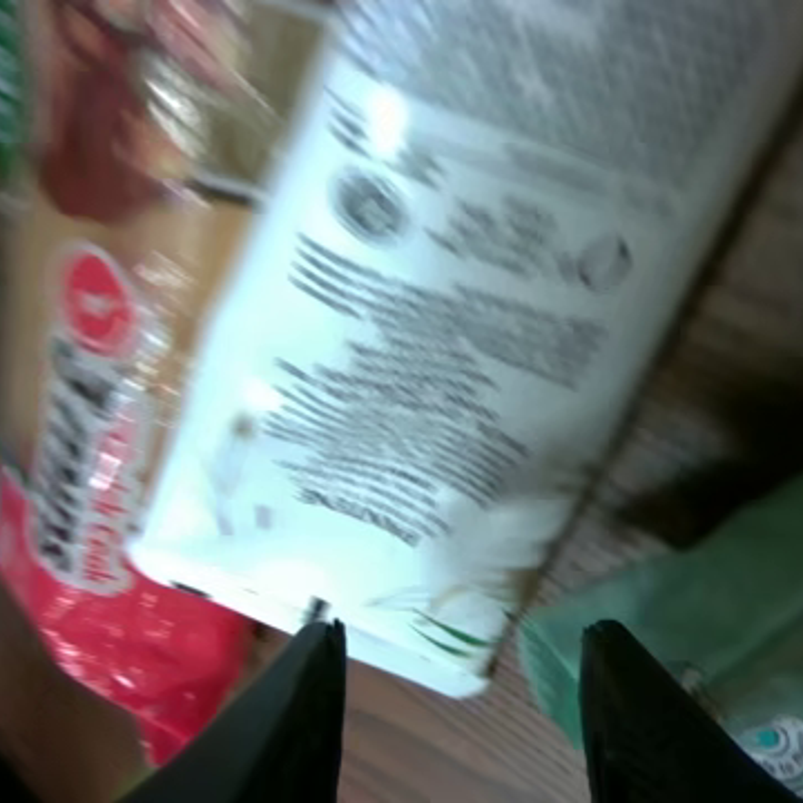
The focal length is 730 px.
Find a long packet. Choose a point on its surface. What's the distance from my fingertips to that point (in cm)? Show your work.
Where the fingertips would meet: pixel (458, 663), depth ≈ 9.5 cm
Long packet: pixel (527, 141), depth ≈ 7.2 cm
Forward = object depth - fingertip depth = 7.2 - 9.5 = -2.3 cm
Right of the fingertips ≈ 0.7 cm
Down from the fingertips ≈ -6.0 cm
Total distance = √(forward² + right² + down²) = √((-2.3)² + 0.7² + (-6.0)²) = 6.5 cm
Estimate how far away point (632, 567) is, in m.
0.124
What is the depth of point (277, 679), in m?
0.074
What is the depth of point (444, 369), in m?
0.093
